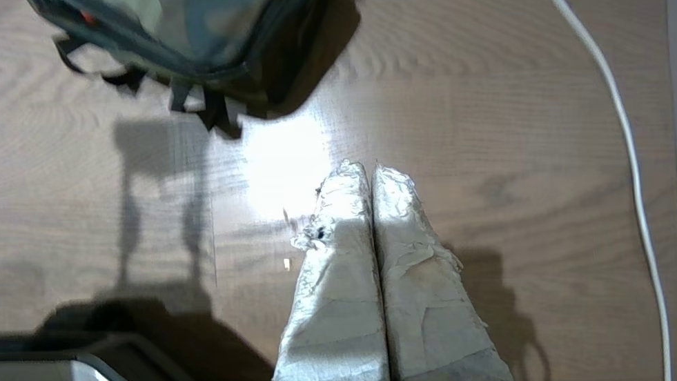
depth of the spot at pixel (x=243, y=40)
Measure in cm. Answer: That's 44.0 cm.
